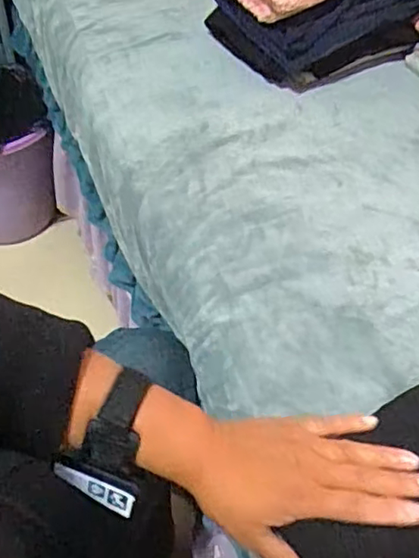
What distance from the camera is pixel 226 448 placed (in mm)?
408

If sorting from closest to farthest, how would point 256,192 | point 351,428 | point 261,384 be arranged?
point 351,428 < point 261,384 < point 256,192

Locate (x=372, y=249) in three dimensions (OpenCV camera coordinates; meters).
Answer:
(0.154, -0.028, 0.567)

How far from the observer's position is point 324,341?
50.0cm

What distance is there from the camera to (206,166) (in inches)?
24.90

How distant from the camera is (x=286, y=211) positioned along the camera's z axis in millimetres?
591

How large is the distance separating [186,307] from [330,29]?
396 millimetres

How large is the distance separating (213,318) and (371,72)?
44.6 centimetres

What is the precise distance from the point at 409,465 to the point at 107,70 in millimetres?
585

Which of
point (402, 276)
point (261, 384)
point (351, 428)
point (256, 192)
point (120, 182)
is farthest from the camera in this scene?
point (120, 182)

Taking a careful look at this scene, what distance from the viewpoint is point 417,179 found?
64.6cm

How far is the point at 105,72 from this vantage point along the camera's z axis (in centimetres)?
74.8

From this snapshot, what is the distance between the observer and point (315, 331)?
19.89 inches

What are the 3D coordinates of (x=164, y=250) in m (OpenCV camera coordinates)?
(-0.046, -0.029, 0.597)

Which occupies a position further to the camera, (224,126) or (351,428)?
(224,126)

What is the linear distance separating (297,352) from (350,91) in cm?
41.1

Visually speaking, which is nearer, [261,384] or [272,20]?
[261,384]

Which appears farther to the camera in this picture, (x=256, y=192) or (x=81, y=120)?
(x=81, y=120)

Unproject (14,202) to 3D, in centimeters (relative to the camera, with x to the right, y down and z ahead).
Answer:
(-39.5, -15.5, 117.6)

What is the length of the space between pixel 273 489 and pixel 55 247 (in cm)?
94.8

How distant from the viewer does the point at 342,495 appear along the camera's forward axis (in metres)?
0.396

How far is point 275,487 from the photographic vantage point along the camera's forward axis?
40.0 centimetres

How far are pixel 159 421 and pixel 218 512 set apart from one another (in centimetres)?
7.2
